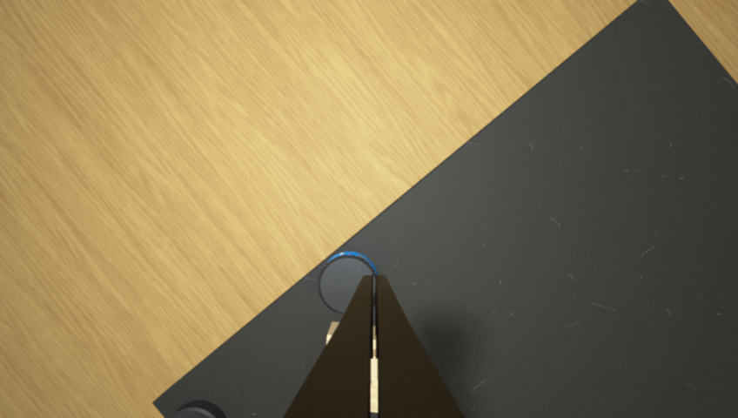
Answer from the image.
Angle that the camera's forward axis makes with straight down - 2 degrees
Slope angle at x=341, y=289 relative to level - 0 degrees
